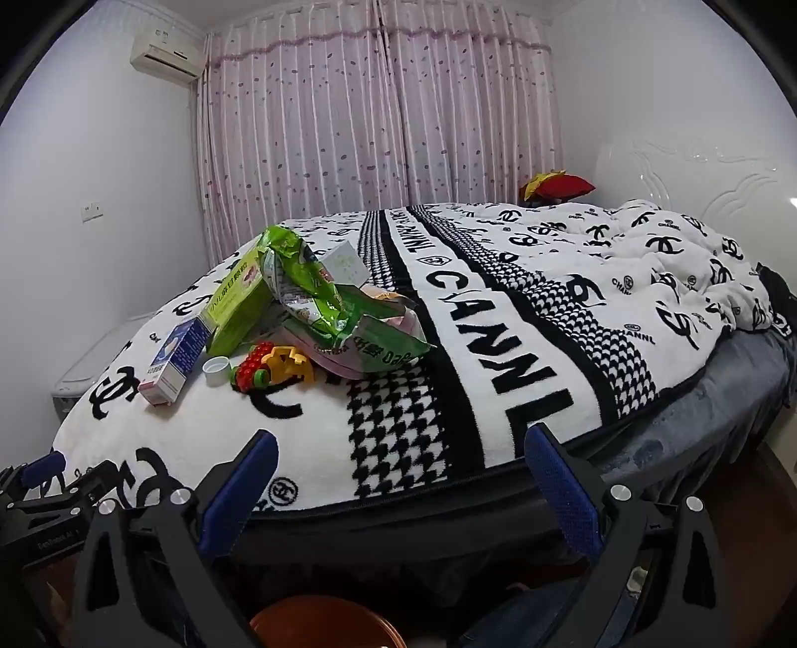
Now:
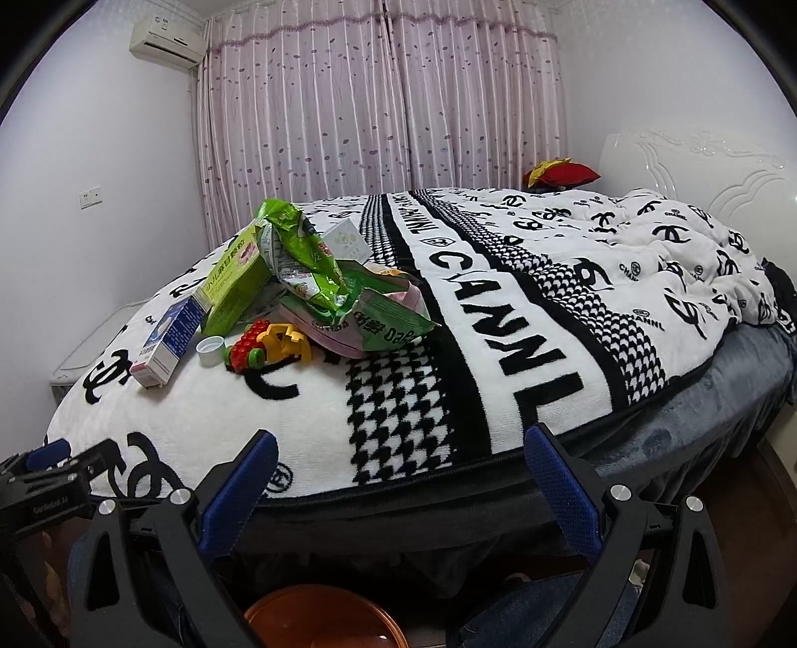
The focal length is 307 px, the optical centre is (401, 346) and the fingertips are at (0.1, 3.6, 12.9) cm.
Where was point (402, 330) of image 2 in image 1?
[399, 353]
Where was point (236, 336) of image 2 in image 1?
[241, 356]
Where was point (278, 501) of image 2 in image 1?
[283, 514]
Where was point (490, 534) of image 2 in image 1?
[488, 544]
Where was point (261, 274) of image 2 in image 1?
[264, 297]
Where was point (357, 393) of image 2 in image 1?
[357, 412]
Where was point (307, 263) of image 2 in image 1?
[308, 289]
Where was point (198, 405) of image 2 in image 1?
[205, 423]
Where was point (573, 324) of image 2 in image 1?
[564, 342]
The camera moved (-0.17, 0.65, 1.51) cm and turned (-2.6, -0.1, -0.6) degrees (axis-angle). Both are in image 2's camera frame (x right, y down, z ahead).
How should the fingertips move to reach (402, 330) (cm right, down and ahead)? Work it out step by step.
In image 1: (399, 353)
Lens distortion: small
Corrected for the turn = (399, 353) rotated by (2.6, 0.1, 0.6) degrees = (400, 339)
Shift in y = 339 - 330 = 9 px, too small to triangulate
Estimated depth ≈ 25.0 cm
Right of the camera = (x - centre x) * depth / focal length = (402 - 401) * 25.0 / 307 = 0.1 cm
Down from the camera = (y - centre y) * depth / focal length = (330 - 346) * 25.0 / 307 = -1.3 cm
Offset = (right, down, depth) - fingertips = (0.1, -1.3, 25.0) - (0.1, 3.6, 12.9) = (0.0, -4.9, 12.1) cm
Is that point where the fingertips would close? no
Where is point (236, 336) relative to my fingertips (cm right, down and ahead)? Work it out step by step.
In image 1: (241, 356)
Lens distortion: too large to triangulate
Estimated depth ≈ 31.0 cm
Right of the camera ≈ -18.5 cm
Down from the camera ≈ -1.1 cm
Offset = (right, down, depth) - fingertips = (-18.5, -1.1, 31.0) - (0.1, 3.6, 12.9) = (-18.6, -4.7, 18.1) cm
Is that point where the fingertips would close? no
